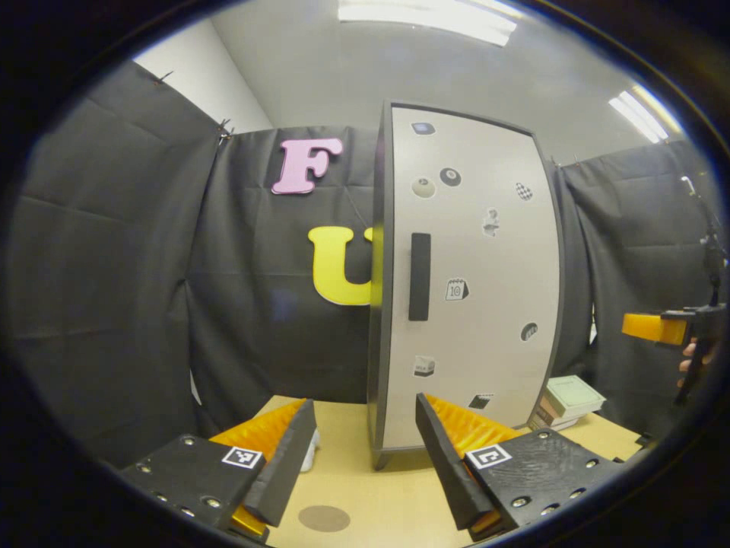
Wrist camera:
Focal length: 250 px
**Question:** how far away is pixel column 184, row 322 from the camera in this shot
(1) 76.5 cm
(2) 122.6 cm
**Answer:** 1

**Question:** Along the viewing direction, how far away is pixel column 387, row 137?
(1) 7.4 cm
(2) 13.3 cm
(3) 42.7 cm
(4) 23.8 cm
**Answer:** 3

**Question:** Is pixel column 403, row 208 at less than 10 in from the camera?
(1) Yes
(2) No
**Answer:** 2

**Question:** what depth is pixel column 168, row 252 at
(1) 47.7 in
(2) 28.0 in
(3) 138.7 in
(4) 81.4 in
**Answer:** 2

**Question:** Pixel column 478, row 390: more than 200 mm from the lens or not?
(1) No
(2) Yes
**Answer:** 2

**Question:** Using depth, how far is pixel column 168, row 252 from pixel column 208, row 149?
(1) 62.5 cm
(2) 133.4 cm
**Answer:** 1

